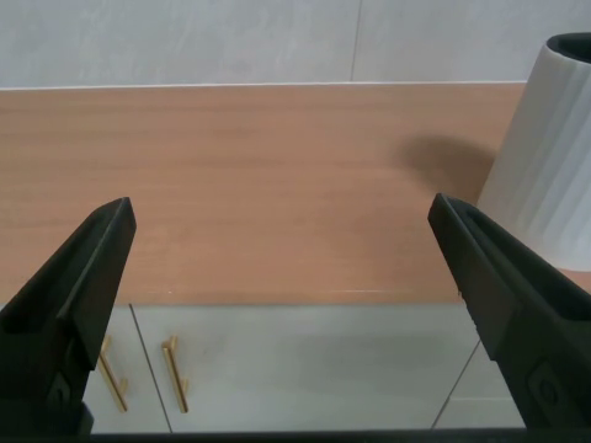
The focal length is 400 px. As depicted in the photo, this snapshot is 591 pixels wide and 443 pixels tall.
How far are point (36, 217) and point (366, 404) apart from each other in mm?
511

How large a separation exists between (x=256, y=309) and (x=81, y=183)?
0.326 metres

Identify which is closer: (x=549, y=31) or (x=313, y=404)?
(x=313, y=404)

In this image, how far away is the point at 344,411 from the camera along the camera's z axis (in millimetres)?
580

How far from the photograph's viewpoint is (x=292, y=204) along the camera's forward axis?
0.509 meters

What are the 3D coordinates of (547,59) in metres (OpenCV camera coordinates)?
(0.217, -0.141, 0.364)

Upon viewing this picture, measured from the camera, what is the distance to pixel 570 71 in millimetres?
340

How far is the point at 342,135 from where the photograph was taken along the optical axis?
662mm

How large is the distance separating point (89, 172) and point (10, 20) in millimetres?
451

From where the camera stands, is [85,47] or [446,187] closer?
[446,187]

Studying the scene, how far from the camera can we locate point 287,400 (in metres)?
0.541

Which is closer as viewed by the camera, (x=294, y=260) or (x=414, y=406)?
(x=294, y=260)

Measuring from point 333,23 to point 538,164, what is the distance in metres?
0.537

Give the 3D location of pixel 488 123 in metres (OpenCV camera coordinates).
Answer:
(0.334, -0.171, 0.726)

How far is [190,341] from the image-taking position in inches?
16.68

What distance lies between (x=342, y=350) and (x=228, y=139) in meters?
0.372

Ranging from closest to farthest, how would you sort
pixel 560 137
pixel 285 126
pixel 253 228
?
pixel 560 137 → pixel 253 228 → pixel 285 126

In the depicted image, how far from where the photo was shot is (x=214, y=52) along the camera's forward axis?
791 mm

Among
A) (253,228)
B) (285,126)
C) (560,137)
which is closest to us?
(560,137)

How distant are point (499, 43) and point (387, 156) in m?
0.431

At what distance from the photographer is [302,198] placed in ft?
1.704

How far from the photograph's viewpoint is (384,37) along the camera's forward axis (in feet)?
2.637

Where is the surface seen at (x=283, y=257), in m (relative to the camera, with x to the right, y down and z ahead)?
(-0.014, 0.040, 0.433)
